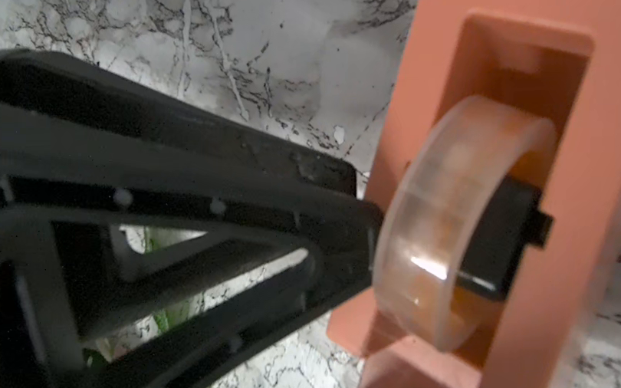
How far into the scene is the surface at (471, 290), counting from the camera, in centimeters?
Estimated at 9.1 cm.

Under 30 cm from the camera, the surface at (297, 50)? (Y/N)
Y

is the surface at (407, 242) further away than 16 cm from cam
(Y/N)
N

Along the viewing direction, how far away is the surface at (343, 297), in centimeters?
It's about 10.2 cm away.

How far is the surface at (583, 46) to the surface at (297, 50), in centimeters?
approx 12.1 cm

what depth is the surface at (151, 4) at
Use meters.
Looks like 0.243 m.

